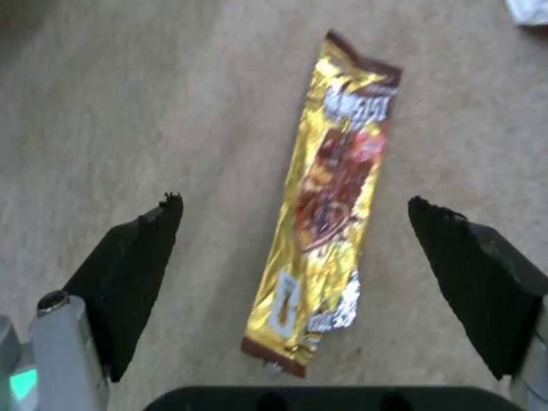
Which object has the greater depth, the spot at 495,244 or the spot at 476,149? the spot at 476,149
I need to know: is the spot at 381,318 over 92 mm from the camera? yes
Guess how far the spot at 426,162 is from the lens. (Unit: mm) 243 mm
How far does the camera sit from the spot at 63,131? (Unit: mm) 234 mm
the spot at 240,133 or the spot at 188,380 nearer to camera the spot at 188,380
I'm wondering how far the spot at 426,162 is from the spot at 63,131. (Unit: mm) 313 mm
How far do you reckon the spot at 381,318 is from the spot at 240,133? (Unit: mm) 160 mm
